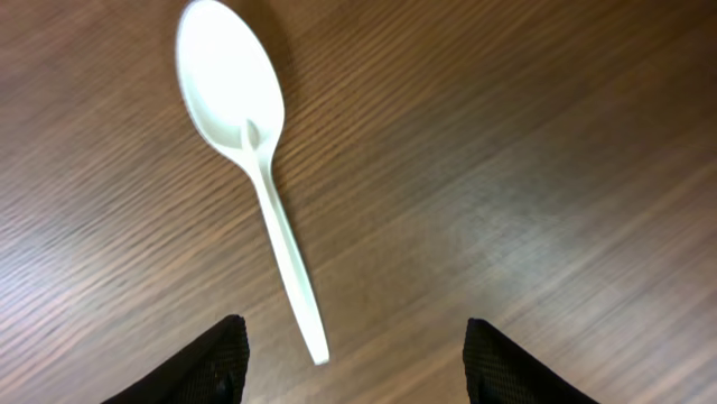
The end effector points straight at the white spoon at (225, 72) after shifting 2.0 inches left and 2.3 inches up.
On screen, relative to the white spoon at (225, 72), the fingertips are lower.
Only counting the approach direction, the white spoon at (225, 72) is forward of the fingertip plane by 3.1 inches.
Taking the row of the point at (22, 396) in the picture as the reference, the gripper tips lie above it.
